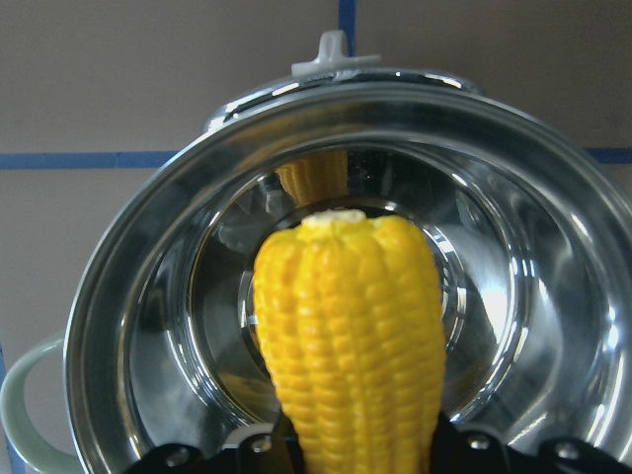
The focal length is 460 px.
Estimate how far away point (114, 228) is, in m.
0.158
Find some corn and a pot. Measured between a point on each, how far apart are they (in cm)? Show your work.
Corn: at (350, 330), depth ≈ 11.4 cm
Pot: at (202, 370), depth ≈ 26.0 cm
Gap across the image ≈ 9.1 cm
Depth gap = 26.0 - 11.4 = 14.6 cm
Total distance = √(gap across the image² + depth gap²) = √(9.1² + 14.6²) = 17.2 cm
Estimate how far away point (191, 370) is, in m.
0.253
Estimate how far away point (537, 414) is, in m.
0.234
